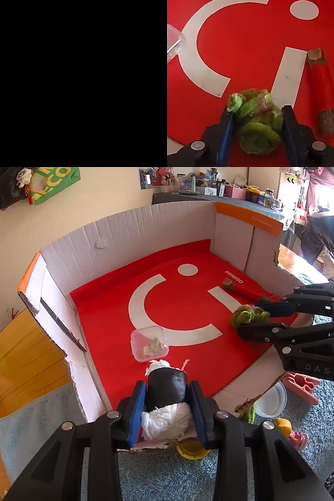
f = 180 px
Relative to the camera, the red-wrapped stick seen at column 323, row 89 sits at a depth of 4.8 in.
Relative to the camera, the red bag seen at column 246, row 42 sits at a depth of 6.5 in.
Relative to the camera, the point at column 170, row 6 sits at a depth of 7.9 in.
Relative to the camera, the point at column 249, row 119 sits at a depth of 4.1 in.
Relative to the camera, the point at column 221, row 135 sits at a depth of 3.5 in.
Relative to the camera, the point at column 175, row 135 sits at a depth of 4.9 in.
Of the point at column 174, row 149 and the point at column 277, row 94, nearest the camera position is the point at column 174, row 149.
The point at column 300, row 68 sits 5.8 in from the camera.
